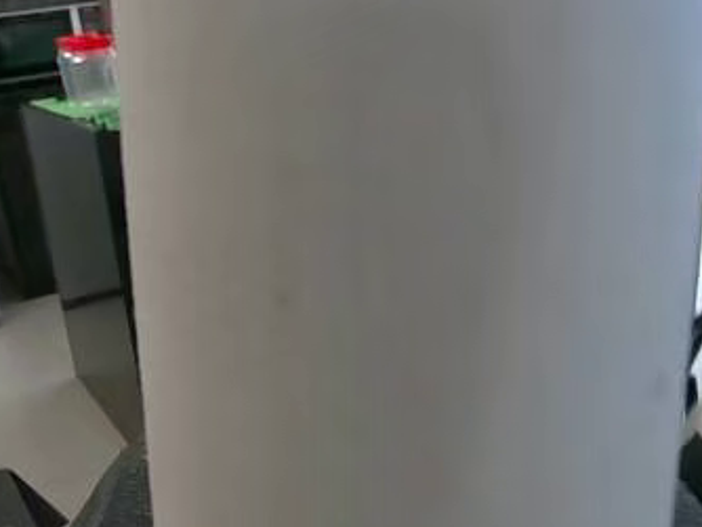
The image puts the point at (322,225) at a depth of 57 millimetres.
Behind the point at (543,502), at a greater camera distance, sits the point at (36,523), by 599 millimetres.
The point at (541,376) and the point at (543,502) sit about 8 millimetres from each other.
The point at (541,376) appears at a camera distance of 57 millimetres.
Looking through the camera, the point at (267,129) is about 57 millimetres away.
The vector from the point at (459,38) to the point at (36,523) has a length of 689 millimetres.
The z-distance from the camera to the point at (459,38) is 55 millimetres.
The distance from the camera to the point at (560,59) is 57 millimetres.
